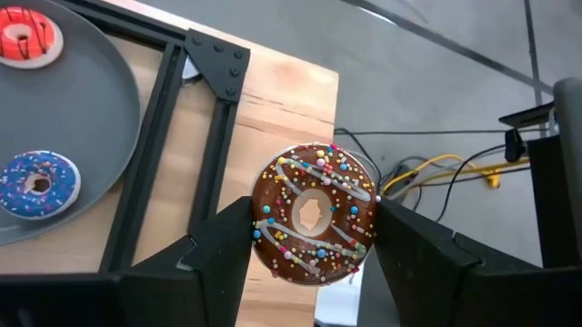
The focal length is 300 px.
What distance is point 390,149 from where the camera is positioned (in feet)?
4.797

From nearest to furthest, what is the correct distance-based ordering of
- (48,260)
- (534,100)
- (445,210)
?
(48,260), (445,210), (534,100)

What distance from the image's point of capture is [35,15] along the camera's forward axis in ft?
0.755

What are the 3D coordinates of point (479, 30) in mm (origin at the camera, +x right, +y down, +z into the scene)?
(1268, -874, 1941)

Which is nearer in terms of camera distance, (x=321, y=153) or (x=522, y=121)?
(x=321, y=153)

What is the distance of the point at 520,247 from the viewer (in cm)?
165.8

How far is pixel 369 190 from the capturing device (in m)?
0.099

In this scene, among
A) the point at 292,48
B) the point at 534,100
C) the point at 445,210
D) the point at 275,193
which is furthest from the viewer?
the point at 534,100

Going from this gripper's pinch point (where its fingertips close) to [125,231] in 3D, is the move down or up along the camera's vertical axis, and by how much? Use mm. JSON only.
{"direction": "down", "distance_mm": 35}

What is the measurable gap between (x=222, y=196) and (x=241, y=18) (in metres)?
1.229

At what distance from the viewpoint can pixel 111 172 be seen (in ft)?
0.779

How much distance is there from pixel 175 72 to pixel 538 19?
9.807 feet

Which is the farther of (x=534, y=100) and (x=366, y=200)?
(x=534, y=100)

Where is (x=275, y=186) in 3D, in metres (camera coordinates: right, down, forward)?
(-0.004, 0.008, 0.097)

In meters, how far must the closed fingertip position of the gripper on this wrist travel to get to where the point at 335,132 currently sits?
1.305

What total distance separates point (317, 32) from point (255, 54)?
1249 mm

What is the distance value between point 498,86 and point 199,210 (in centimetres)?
224.4

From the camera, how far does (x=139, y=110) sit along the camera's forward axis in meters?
0.242

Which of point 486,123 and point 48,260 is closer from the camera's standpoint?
point 48,260

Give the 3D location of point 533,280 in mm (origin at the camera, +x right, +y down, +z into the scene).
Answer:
(37, 18, 44)

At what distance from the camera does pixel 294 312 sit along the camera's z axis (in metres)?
0.275

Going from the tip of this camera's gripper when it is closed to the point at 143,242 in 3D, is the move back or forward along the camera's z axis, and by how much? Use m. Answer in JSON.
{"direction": "forward", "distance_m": 0.133}

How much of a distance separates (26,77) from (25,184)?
9.1cm

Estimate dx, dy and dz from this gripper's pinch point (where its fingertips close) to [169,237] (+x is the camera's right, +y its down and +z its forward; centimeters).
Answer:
(-11.2, 4.6, 14.2)

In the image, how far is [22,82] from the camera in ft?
0.764

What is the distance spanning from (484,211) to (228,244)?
1.903 m

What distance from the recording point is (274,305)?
10.56 inches
